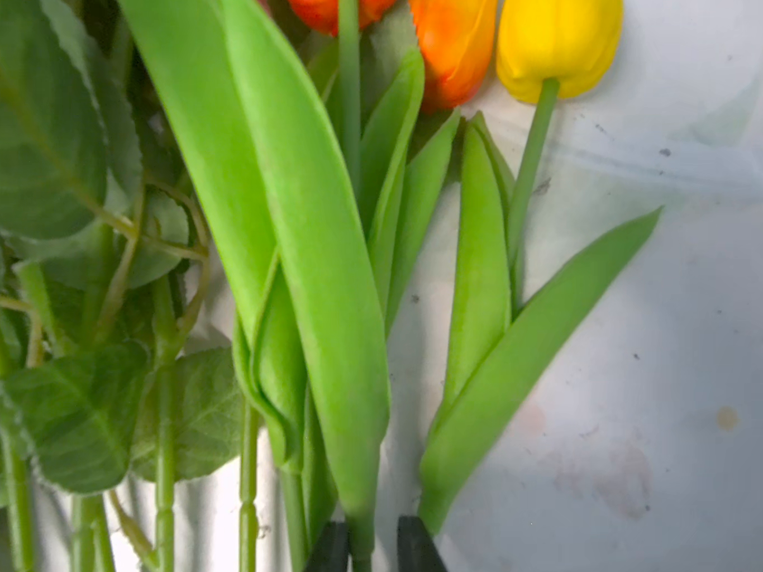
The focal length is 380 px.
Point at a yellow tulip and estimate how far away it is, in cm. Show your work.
Position in the image: (561, 22)
Opposite edges: (498, 37), (619, 37)
Size in pixels = 619 - 498 = 121 px
Physical size: about 3.4 cm
Depth = focal length * physical size / size in pixels = 380 * 3.4 / 121 = 10.7 cm
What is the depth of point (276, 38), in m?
0.063
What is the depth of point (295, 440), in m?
0.087
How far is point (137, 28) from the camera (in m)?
0.064
